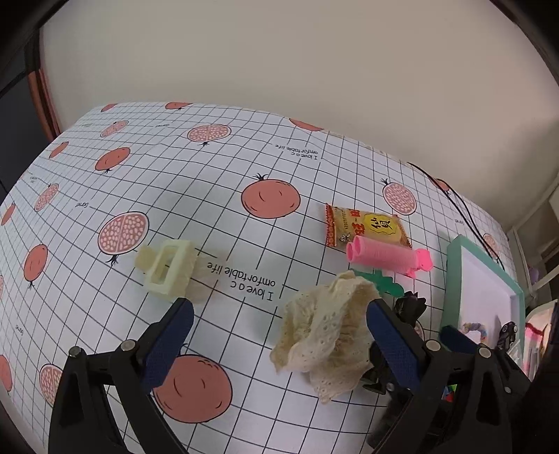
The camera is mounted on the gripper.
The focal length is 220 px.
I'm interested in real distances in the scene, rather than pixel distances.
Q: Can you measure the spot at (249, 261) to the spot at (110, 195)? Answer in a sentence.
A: Going straight from the spot at (249, 261) to the spot at (110, 195) covers 22.7 cm.
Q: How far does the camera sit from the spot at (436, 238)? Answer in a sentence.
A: Looking through the camera, the spot at (436, 238) is about 26.1 cm away.
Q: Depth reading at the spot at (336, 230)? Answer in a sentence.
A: The spot at (336, 230) lies at roughly 22.1 cm from the camera.
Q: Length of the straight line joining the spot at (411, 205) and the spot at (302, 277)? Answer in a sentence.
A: From the spot at (411, 205) to the spot at (302, 277) it is 22.5 cm.
